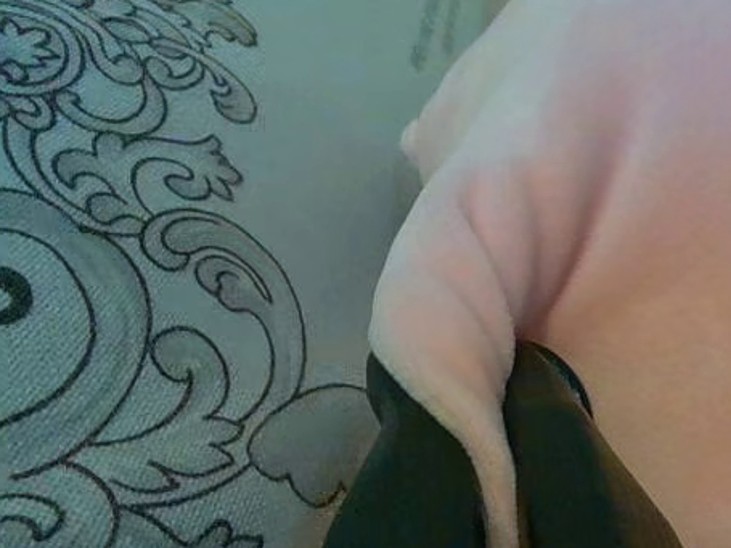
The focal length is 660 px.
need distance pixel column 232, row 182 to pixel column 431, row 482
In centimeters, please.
13.8 centimeters
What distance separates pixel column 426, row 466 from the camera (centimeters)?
6.3 centimeters
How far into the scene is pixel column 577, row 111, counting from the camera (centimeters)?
10.8 centimeters
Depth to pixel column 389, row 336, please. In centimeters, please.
7.6 centimeters
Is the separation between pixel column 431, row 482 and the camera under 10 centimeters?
yep
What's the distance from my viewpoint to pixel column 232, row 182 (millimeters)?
185 millimeters
